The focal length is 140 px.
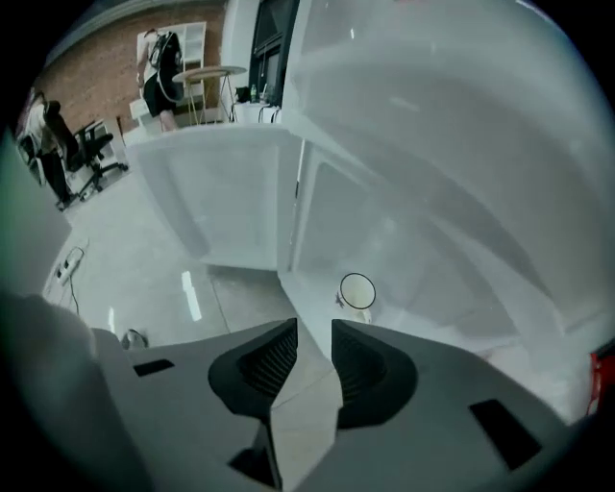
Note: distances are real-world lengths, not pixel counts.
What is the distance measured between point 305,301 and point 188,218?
344mm

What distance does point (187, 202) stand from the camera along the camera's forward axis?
24.5 cm

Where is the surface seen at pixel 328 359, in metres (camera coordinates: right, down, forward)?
(0.041, 0.283, 0.306)

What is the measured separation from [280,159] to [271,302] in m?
0.35

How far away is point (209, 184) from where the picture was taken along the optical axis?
22.0cm

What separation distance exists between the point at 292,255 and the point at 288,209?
0.13 meters

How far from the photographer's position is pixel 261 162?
0.19 metres

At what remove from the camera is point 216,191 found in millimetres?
232

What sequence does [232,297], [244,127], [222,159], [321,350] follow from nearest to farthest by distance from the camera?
1. [244,127]
2. [222,159]
3. [321,350]
4. [232,297]

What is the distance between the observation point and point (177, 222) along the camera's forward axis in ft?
0.83

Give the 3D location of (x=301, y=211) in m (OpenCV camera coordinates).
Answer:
(-0.020, -0.064, 0.268)

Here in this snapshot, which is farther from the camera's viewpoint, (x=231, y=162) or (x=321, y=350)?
(x=321, y=350)

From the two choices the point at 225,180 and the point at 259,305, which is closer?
the point at 225,180

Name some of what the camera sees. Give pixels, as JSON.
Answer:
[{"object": "cup", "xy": [357, 291]}]

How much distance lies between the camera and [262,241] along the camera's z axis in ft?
1.06

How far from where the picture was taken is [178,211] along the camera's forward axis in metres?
0.24

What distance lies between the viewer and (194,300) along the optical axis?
1.125 feet

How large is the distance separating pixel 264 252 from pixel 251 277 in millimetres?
122
